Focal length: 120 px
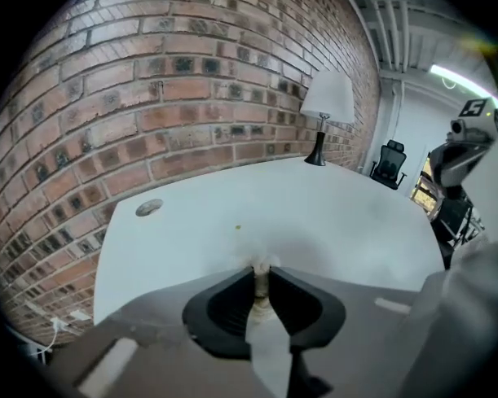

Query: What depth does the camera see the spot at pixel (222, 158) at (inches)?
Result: 14
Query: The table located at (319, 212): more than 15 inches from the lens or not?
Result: no
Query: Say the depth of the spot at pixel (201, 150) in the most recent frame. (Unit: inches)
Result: 12
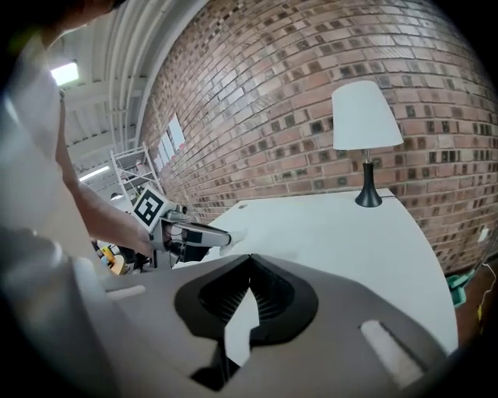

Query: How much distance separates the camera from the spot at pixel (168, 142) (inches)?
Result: 43
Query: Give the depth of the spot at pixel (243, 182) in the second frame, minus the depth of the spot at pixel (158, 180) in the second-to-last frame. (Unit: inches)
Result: 18
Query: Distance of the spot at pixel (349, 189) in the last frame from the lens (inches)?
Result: 16
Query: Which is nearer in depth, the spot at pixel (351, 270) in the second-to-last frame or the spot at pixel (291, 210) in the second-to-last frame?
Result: spot at pixel (351, 270) in the second-to-last frame
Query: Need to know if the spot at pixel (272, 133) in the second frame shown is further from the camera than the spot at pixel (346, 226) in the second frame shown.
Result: yes
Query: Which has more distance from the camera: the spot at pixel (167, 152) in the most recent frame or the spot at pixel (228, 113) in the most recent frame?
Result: spot at pixel (167, 152) in the most recent frame
